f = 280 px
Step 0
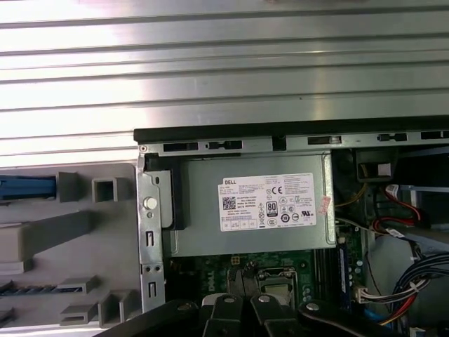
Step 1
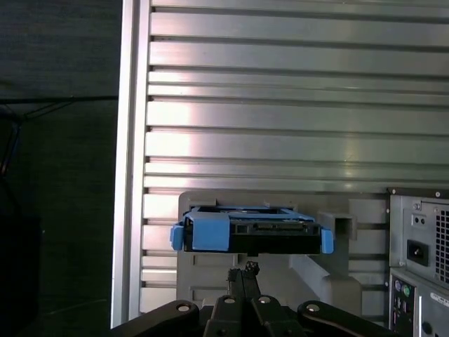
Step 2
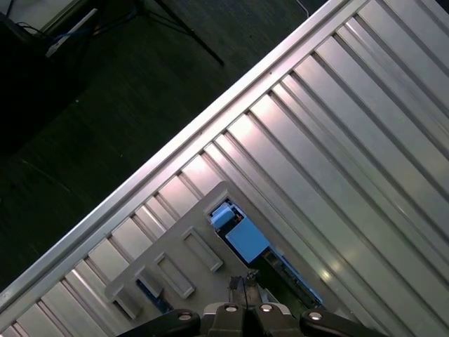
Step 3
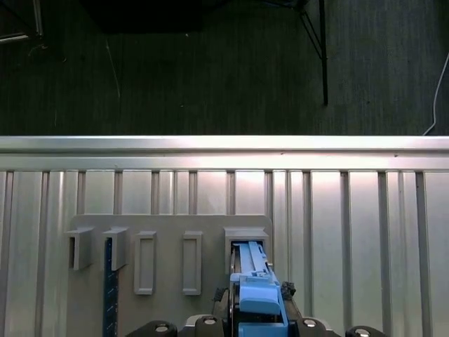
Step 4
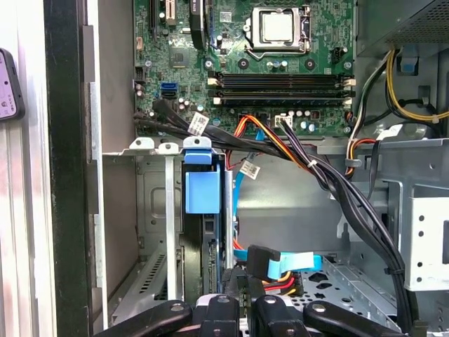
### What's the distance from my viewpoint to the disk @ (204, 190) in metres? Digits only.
0.174

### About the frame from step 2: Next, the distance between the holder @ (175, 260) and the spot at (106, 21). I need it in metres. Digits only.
1.209

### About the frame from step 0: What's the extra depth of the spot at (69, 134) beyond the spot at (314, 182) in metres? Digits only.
0.155

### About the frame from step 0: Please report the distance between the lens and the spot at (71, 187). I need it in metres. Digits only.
0.356

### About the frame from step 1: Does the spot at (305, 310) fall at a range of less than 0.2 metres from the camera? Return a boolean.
true

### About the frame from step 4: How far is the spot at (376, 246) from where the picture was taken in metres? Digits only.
0.212

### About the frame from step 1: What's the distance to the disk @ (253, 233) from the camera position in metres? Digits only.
0.202

